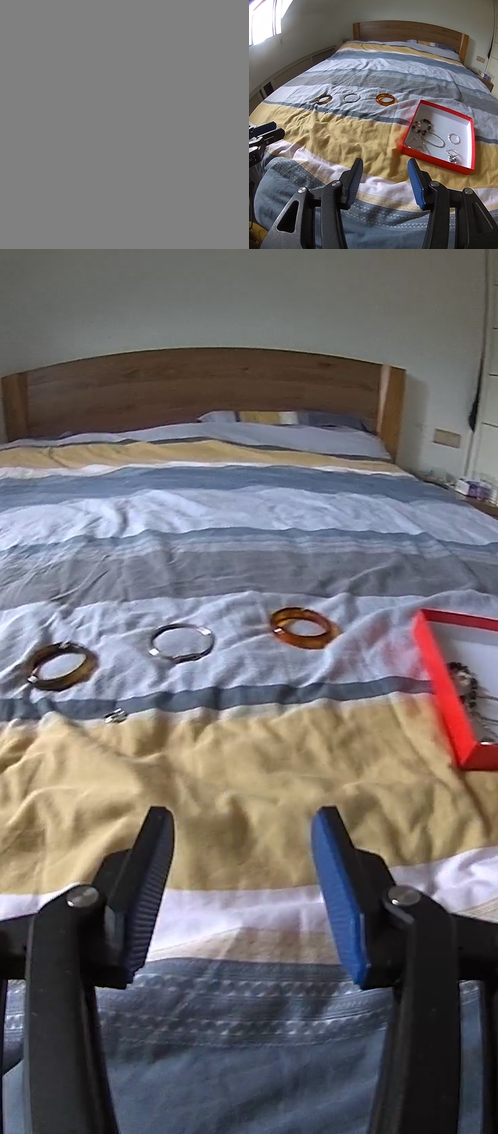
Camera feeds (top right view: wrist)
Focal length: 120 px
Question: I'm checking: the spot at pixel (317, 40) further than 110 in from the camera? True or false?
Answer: false

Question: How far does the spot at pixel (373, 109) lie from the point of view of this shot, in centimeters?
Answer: 42 cm

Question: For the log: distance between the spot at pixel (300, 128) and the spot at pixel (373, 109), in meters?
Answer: 0.28 m

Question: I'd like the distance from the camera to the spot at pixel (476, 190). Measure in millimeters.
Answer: 170 mm

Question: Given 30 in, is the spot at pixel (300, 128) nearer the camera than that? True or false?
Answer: true

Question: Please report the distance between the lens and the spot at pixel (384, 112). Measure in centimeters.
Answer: 40 cm

